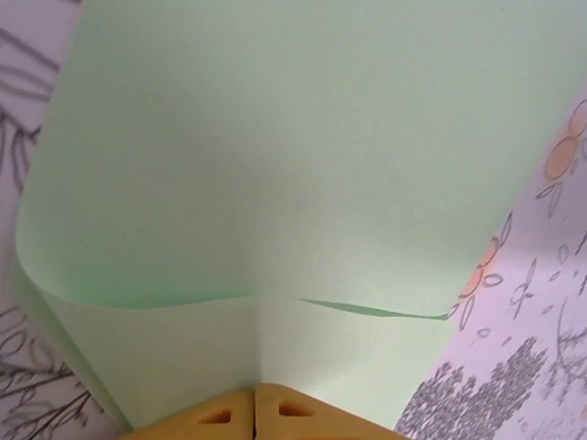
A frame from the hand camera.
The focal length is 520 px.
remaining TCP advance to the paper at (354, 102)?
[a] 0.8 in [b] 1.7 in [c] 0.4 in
[c]
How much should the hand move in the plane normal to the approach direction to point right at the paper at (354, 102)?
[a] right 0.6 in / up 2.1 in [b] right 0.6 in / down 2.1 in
[a]
